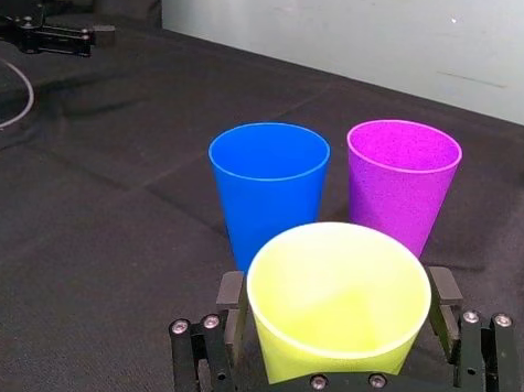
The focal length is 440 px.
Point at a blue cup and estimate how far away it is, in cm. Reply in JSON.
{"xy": [268, 183], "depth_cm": 20.4}
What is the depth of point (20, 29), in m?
0.356
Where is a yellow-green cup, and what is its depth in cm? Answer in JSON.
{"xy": [332, 282], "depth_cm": 19.0}
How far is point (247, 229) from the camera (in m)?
0.230
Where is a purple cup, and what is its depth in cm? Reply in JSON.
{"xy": [404, 183], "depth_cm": 21.9}
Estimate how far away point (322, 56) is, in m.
0.904
